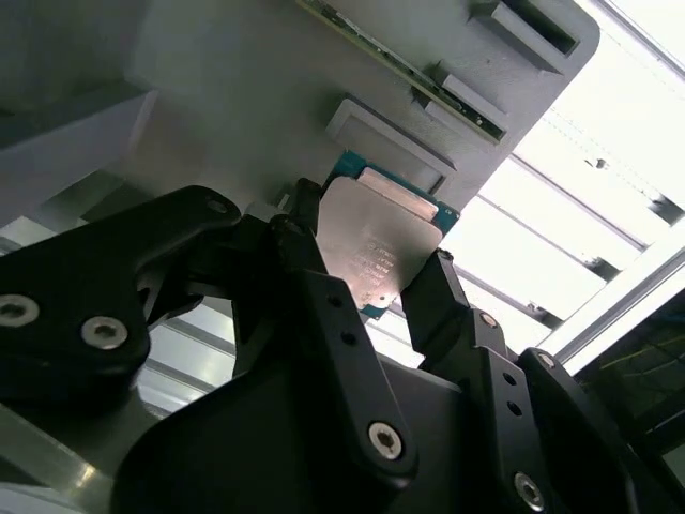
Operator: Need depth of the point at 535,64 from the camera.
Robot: about 0.163 meters
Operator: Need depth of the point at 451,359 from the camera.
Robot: about 0.110 meters
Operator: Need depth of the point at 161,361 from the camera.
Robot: about 0.262 meters
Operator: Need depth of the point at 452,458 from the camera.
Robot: about 0.073 meters
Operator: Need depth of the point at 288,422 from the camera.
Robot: about 0.067 meters
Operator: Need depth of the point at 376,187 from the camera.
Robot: about 0.133 meters
